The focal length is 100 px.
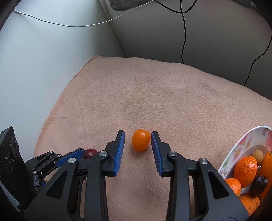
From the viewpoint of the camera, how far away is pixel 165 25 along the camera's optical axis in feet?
0.73

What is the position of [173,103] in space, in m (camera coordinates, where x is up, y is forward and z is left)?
(0.007, 0.151, -0.055)

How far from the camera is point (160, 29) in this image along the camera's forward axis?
0.792 ft

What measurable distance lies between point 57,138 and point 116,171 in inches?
8.54

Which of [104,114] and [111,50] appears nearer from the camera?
[104,114]

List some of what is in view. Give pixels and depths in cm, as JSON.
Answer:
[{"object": "kumquat", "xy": [140, 139], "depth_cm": 12.3}]

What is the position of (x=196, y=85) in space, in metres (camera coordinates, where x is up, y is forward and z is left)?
(0.037, 0.152, -0.100)

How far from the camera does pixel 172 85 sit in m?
0.17

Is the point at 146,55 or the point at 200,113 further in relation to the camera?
the point at 146,55

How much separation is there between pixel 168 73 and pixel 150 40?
0.20 meters

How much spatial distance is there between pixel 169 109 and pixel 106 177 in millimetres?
141

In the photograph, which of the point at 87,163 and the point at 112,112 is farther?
the point at 112,112

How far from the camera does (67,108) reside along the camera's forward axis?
22.6cm

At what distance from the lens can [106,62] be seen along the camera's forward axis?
0.855ft

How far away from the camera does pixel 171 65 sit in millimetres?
187

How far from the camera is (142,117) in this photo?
156 millimetres

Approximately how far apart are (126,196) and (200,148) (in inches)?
4.72

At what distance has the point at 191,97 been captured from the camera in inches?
5.74
